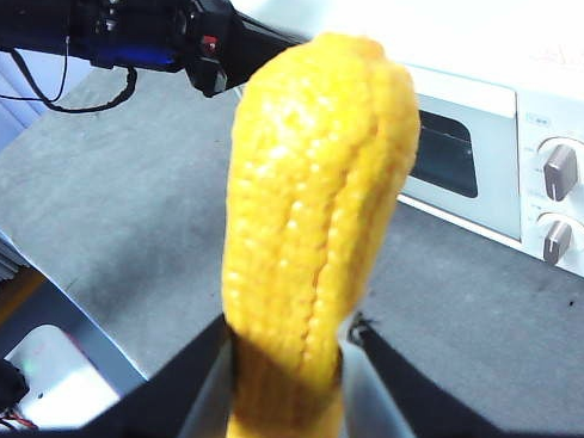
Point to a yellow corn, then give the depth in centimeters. (317, 178), 10.2 cm
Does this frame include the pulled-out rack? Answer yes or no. no
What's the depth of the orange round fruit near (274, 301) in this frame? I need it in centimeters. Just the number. no orange round fruit in view
